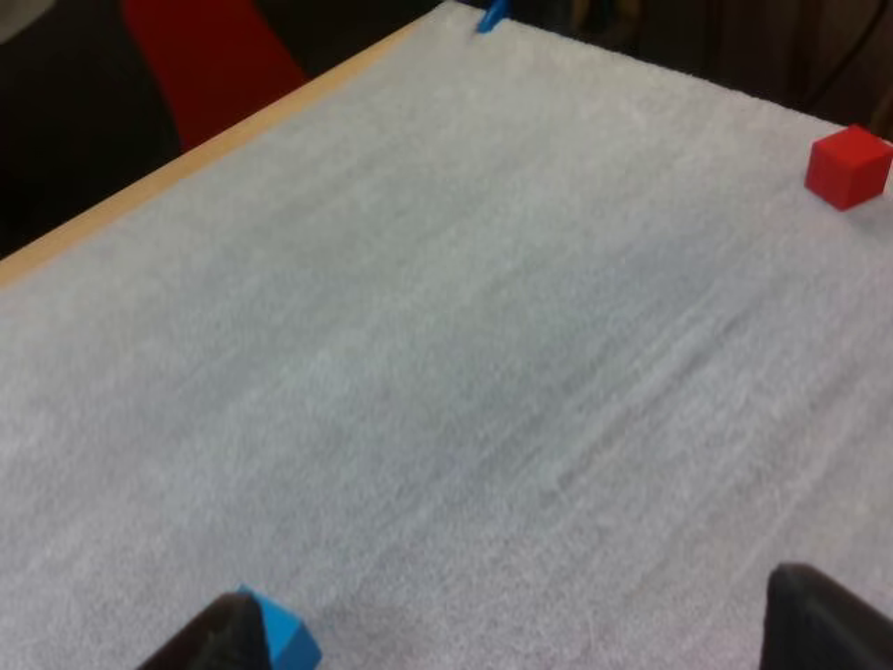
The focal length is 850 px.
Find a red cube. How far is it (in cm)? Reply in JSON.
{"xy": [851, 161], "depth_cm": 52.2}
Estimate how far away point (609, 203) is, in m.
0.56
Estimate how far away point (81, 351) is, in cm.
51.9
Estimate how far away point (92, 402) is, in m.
0.49
